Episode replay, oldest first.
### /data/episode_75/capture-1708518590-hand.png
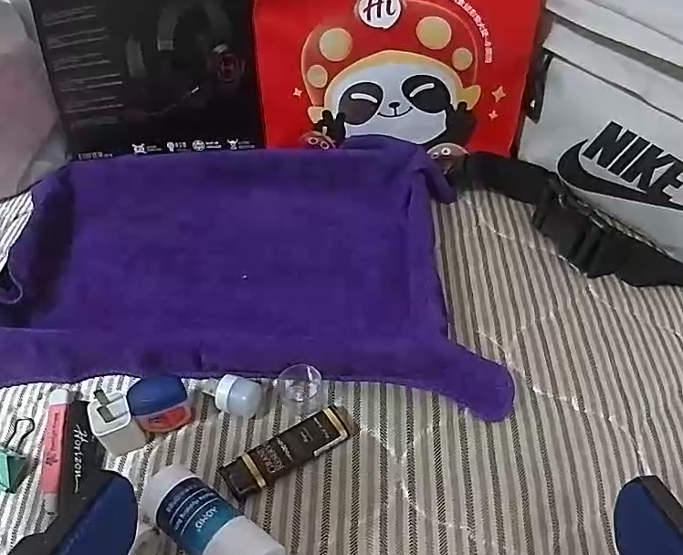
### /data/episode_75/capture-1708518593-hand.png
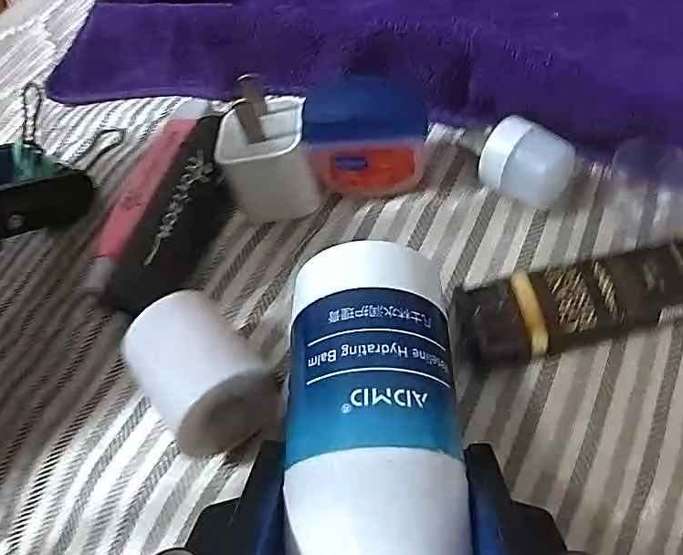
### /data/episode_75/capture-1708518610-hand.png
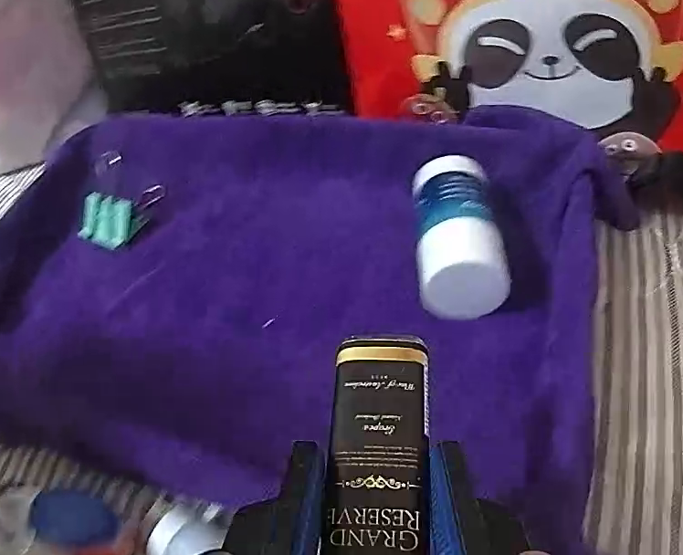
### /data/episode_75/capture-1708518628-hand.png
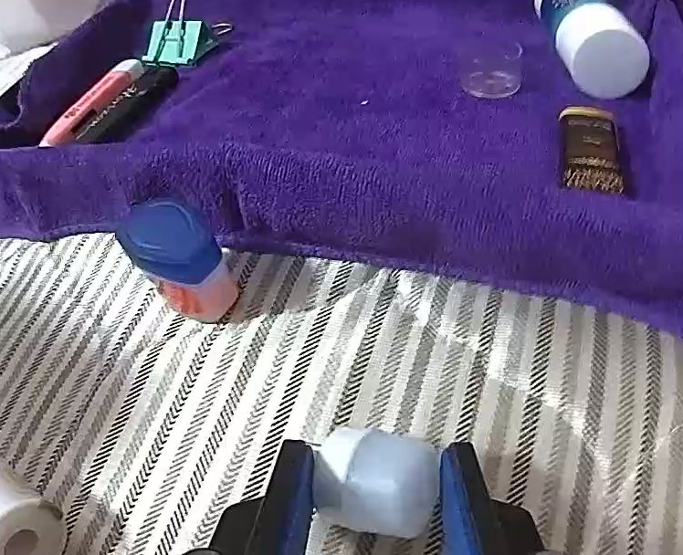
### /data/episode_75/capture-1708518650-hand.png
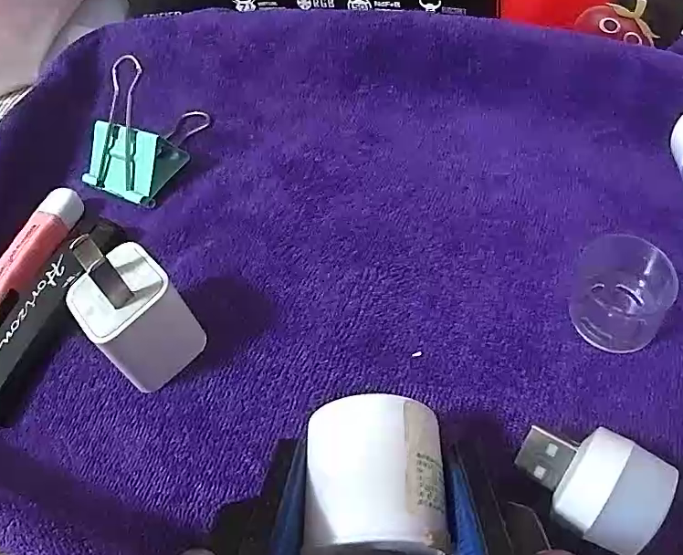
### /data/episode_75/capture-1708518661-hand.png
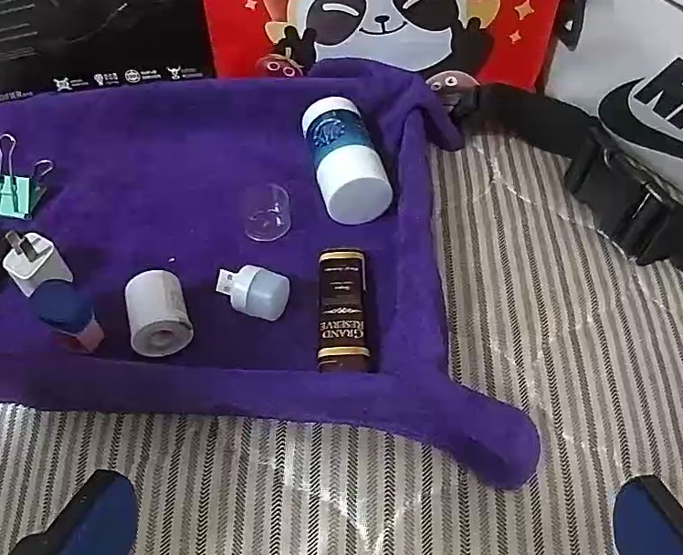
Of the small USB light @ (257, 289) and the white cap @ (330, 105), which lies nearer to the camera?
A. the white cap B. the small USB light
B

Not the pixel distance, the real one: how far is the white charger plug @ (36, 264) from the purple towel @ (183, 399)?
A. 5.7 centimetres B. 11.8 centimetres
B

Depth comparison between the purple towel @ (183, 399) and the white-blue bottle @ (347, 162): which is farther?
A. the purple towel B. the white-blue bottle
B

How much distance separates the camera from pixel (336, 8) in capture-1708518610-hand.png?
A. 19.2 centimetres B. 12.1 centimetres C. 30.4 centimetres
C

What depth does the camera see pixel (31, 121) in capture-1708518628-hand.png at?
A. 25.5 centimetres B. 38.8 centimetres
A

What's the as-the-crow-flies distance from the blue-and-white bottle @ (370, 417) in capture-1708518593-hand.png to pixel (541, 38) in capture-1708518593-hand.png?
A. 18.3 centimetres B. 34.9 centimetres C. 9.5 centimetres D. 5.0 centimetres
A

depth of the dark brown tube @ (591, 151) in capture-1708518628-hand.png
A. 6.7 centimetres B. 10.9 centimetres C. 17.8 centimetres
C

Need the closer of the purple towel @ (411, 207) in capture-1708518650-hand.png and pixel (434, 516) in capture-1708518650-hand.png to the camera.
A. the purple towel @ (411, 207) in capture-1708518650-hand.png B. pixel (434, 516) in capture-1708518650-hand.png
B

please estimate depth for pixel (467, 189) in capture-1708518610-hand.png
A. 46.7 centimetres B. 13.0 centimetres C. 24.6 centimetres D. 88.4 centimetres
C

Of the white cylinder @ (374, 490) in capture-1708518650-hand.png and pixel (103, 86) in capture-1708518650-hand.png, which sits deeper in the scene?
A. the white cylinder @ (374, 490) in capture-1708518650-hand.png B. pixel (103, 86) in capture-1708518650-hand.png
B

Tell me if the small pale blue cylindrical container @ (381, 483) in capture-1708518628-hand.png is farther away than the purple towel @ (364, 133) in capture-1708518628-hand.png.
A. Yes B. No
B

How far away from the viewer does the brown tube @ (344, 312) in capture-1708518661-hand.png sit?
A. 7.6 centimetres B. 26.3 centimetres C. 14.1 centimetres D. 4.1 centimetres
B

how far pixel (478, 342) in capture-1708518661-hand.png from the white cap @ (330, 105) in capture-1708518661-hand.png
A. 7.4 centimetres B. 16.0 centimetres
B

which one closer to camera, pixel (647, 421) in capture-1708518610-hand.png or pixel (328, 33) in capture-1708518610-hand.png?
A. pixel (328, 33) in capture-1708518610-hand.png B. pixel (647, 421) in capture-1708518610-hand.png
B

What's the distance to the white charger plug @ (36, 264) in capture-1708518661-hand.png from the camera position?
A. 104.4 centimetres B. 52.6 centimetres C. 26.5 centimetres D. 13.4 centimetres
C

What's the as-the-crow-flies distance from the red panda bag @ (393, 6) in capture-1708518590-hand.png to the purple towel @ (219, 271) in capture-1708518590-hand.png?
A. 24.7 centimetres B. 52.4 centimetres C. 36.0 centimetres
A

